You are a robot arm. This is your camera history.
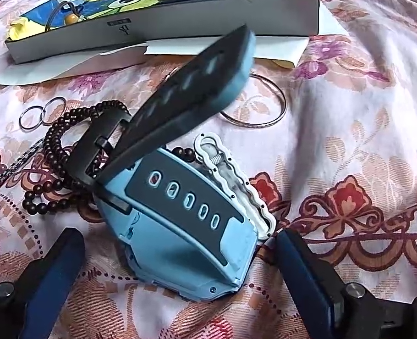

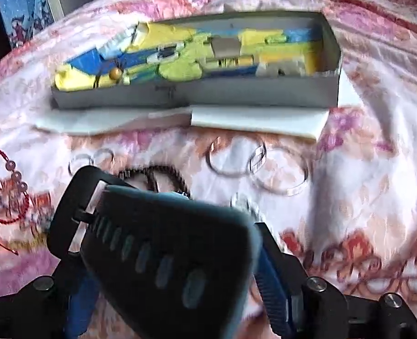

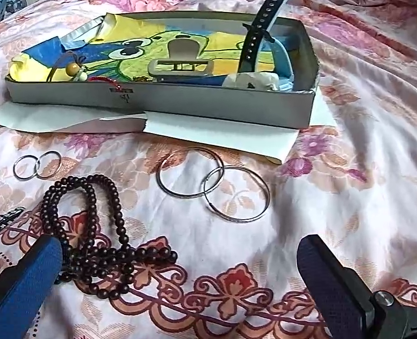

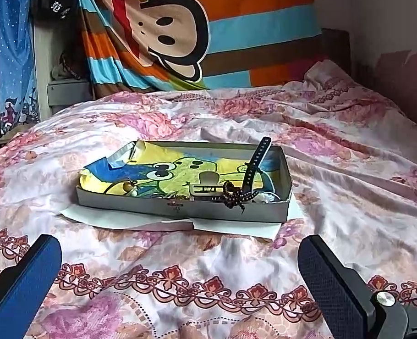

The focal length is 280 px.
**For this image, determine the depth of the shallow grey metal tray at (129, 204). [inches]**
16.9

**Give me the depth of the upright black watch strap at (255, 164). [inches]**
16.2

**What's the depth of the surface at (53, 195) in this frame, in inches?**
18.2

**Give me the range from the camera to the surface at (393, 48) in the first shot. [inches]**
6.6

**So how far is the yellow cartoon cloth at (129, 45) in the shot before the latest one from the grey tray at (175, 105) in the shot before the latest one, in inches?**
8.9

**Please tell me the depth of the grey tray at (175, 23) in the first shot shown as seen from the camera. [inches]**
7.9

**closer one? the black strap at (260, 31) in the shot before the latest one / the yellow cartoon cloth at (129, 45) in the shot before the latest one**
black strap

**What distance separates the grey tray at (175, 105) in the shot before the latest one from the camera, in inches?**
9.1

